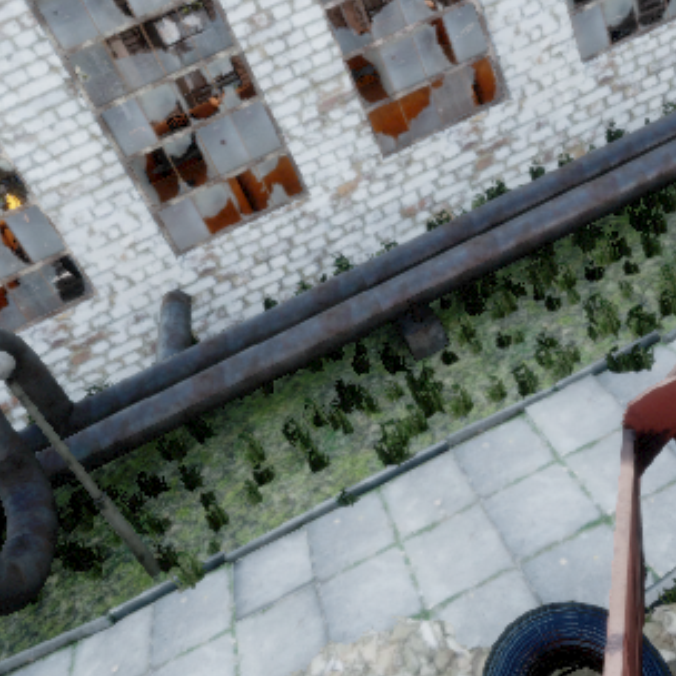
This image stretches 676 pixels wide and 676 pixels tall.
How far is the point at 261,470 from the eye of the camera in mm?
10241

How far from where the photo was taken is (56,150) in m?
12.8

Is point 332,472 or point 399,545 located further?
point 332,472

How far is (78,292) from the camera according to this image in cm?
2019

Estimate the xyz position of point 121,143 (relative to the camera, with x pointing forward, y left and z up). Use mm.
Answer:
(45952, 13854, 12690)

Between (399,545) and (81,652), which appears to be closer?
(399,545)

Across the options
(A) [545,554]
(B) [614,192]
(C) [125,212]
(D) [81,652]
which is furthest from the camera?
(C) [125,212]

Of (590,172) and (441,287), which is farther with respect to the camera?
(590,172)

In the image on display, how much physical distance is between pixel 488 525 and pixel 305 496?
262cm

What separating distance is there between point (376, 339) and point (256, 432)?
249cm

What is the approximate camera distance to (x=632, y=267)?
10120 mm

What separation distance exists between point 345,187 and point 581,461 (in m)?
7.96

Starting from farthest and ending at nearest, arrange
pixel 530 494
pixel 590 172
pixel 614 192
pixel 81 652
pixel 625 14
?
pixel 625 14 > pixel 590 172 > pixel 614 192 > pixel 81 652 > pixel 530 494

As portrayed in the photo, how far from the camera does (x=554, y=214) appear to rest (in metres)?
10.2

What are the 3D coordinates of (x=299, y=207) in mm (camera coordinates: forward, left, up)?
(13989, 733, 2613)

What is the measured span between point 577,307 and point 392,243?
4575 millimetres

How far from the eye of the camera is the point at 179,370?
11282 mm

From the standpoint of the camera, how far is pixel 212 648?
7.97m

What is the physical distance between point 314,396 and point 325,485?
6.99 feet

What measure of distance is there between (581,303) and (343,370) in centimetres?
384

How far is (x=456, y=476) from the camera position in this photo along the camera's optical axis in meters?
8.44

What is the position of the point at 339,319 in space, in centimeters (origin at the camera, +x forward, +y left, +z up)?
(1031, -5, 30)

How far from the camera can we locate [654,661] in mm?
5133
